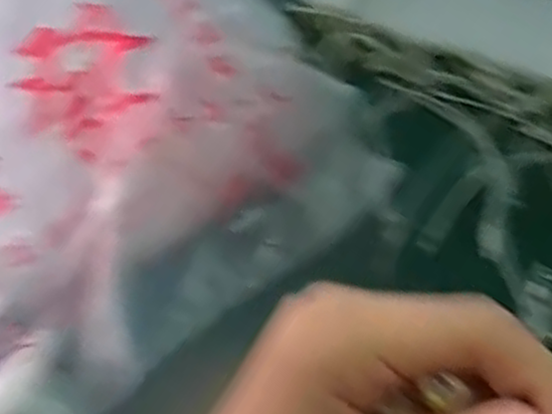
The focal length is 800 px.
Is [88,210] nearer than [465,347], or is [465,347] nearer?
[465,347]

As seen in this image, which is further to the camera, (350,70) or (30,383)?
(350,70)

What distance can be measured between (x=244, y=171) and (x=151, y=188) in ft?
0.174

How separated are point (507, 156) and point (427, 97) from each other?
0.278ft

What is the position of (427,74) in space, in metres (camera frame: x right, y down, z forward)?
(0.105, -0.091, 0.542)

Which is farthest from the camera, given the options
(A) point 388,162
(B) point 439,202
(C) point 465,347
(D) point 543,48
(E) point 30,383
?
(D) point 543,48

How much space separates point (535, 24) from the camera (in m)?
0.574

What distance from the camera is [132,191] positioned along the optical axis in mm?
426

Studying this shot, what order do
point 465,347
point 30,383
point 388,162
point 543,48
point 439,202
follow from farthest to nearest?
1. point 543,48
2. point 388,162
3. point 439,202
4. point 30,383
5. point 465,347

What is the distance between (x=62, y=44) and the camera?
43.1 cm

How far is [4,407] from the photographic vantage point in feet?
1.336

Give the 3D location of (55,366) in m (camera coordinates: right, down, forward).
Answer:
(-0.113, 0.082, 0.418)

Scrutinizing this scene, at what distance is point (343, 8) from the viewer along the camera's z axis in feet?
1.980

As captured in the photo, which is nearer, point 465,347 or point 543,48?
point 465,347

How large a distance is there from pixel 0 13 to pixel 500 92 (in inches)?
12.32

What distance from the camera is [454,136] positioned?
50.4 cm

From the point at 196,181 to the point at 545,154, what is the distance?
8.36 inches

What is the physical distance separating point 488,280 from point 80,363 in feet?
0.738

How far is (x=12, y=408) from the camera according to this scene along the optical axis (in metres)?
0.408

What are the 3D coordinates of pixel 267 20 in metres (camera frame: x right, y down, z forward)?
(-0.005, -0.129, 0.550)

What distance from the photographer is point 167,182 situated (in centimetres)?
43.2

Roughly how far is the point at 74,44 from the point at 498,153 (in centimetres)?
25.4

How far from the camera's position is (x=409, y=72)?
548mm
